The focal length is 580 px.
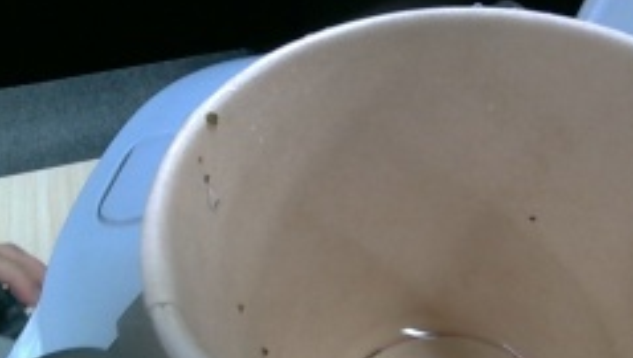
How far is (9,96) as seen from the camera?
1688 mm

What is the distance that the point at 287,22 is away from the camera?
152.1cm

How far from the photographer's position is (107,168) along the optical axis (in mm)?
210

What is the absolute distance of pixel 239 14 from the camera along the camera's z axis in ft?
4.852

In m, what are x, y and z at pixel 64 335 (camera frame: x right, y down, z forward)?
(-0.068, 0.043, 0.162)

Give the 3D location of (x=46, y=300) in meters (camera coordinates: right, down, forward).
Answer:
(-0.077, 0.035, 0.172)

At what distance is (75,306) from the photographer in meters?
0.169

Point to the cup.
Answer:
(475, 271)

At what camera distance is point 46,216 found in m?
0.524

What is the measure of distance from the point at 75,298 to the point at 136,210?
1.30 inches

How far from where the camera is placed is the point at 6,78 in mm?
1483

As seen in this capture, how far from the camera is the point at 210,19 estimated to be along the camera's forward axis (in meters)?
1.476
